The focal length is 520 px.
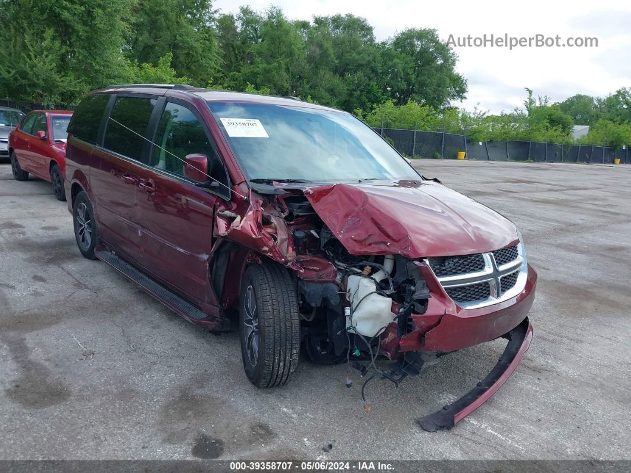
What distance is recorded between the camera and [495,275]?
3188 mm

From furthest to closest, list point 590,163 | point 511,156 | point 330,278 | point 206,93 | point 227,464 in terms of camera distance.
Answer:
point 590,163 → point 511,156 → point 206,93 → point 330,278 → point 227,464

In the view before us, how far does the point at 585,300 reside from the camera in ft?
18.8

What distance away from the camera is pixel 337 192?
10.8 ft

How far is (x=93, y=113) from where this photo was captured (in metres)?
5.70

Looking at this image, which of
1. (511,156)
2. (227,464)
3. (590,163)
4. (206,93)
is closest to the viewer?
(227,464)

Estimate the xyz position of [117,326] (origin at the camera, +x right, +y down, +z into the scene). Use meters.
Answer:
(-1.60, 0.73, 4.23)

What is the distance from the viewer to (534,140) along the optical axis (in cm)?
4413

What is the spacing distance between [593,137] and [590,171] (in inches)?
1071

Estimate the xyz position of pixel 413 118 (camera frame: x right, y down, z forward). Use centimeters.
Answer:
(654, -792, 3509)

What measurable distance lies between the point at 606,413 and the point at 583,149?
184 ft

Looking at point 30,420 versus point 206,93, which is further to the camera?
point 206,93

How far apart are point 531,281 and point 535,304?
2.06m

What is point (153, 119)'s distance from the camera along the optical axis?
4.47 metres

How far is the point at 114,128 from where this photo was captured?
512cm

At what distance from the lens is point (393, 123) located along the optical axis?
113 feet

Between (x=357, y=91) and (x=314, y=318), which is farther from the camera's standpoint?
(x=357, y=91)

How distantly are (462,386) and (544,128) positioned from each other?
54.8m

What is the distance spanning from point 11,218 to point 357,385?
21.8ft

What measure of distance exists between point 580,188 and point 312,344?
60.9 ft

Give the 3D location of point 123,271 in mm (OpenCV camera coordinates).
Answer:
(-1752, 320, 4789)

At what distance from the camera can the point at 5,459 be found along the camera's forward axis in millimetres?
2586
